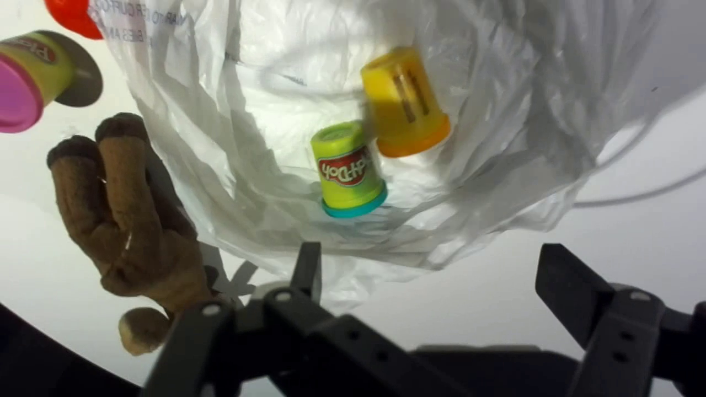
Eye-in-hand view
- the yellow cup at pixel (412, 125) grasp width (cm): 4.1
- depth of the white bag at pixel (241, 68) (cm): 26.4
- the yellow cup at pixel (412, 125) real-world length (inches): 2.5
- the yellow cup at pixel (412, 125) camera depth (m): 0.248
